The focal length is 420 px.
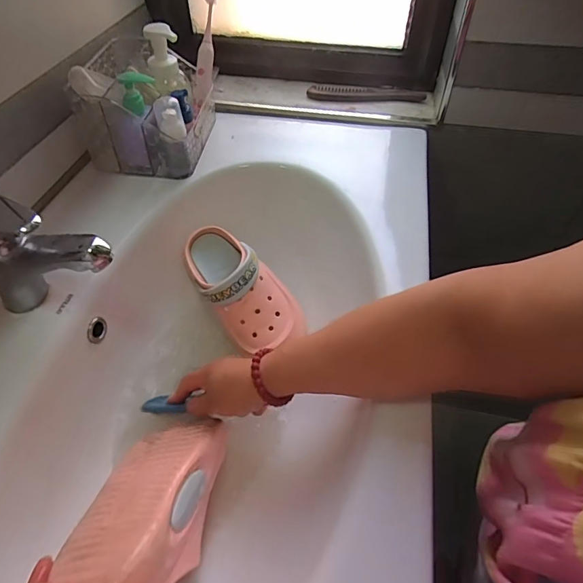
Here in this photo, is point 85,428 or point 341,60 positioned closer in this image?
point 85,428

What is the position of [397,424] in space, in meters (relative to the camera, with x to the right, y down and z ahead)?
(0.087, 0.107, 0.367)

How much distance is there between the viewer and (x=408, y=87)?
71.4 cm

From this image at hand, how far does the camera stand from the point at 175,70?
23.39 inches

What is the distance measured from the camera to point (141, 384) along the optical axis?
53.2 centimetres

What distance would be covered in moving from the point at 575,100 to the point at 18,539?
0.806m

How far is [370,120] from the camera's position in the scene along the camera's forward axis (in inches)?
26.34

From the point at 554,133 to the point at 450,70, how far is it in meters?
0.185

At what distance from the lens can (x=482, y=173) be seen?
0.696 m

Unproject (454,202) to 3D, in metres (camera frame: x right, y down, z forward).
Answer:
(0.286, -0.162, 0.740)

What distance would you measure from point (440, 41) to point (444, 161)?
198 millimetres

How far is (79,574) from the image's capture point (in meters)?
0.305

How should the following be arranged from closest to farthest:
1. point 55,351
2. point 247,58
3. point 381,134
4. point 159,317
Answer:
point 55,351
point 159,317
point 381,134
point 247,58

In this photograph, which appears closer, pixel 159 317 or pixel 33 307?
pixel 33 307

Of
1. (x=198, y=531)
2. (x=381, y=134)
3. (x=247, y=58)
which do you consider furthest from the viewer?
(x=247, y=58)

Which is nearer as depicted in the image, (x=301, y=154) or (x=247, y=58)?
(x=301, y=154)

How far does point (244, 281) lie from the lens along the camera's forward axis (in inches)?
20.30

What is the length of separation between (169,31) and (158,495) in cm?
54.8

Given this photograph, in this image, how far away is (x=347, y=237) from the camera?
0.628 meters

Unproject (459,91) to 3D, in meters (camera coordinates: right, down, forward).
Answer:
(0.246, -0.298, 0.601)

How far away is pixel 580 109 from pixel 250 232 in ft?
1.659

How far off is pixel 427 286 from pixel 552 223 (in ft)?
1.692

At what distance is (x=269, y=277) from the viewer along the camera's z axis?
54.9 cm
